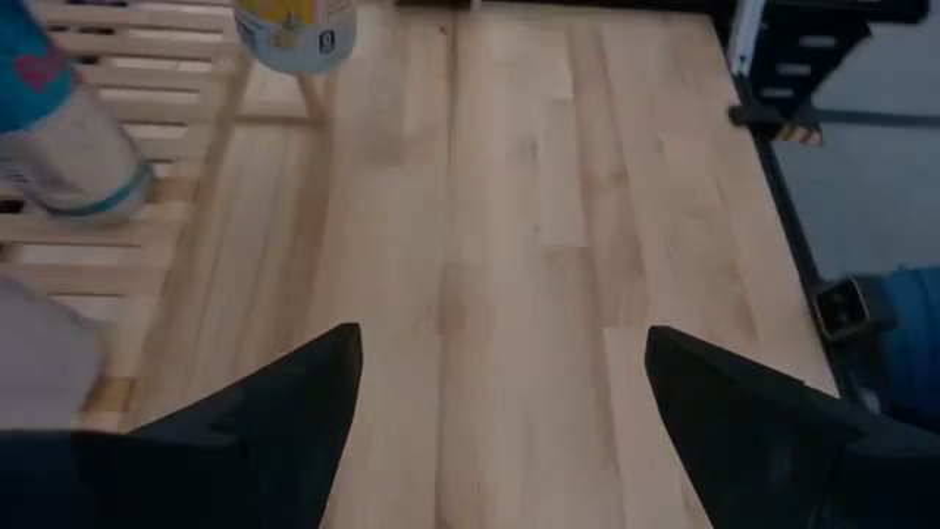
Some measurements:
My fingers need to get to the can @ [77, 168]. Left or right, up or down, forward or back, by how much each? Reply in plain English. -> To touch the can @ [77, 168], the robot must shift its gripper 7.3 inches to the left, 1.0 inches up and 4.4 inches forward.
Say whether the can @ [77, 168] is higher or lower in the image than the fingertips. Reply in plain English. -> The can @ [77, 168] is higher in the image.
